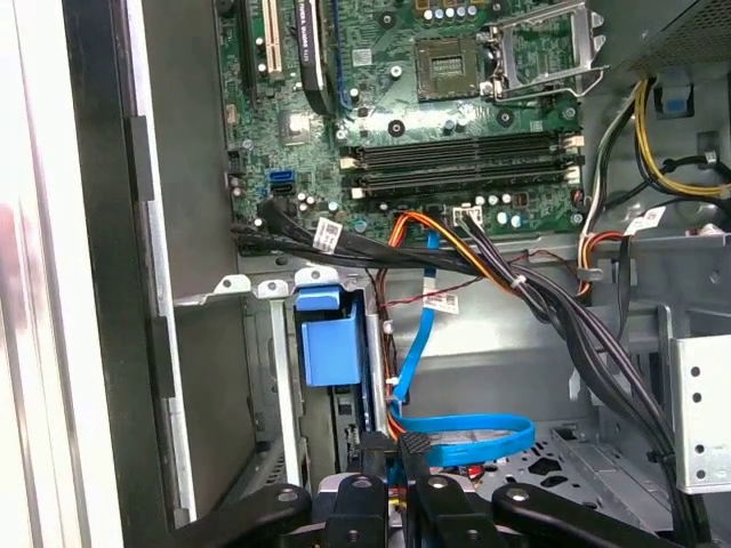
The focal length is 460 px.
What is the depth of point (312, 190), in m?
0.319
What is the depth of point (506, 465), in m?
0.295
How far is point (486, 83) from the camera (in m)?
0.310
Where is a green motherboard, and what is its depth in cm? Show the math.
Position in the image: (396, 131)
Endpoints: (224, 119), (578, 119)
Apparent size = 578 - 224 = 354 px
Actual size: about 24.5 cm
Depth = focal length * actual size / apparent size = 460 * 24.5 / 354 = 31.8 cm
